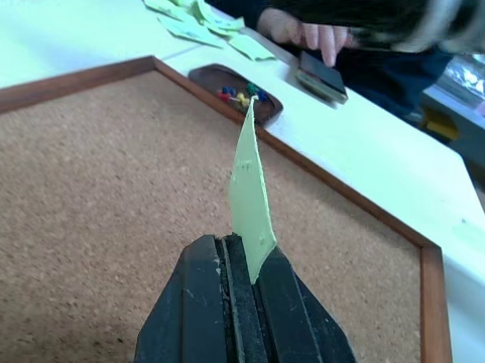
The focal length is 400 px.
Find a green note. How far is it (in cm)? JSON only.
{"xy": [242, 43], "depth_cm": 58.9}
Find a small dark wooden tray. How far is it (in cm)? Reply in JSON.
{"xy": [213, 77], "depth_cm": 41.4}
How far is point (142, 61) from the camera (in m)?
0.355
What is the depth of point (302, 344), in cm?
6.0
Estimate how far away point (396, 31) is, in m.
0.264
